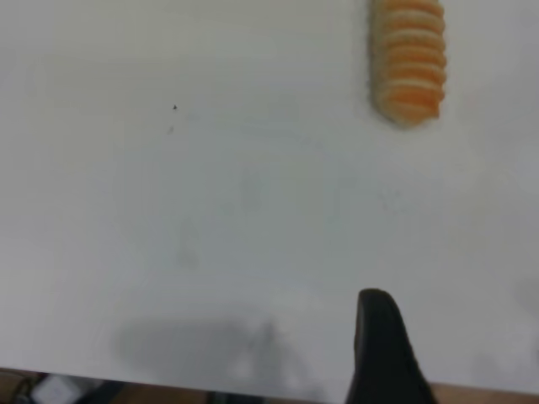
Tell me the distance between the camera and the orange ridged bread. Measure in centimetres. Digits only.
44.4

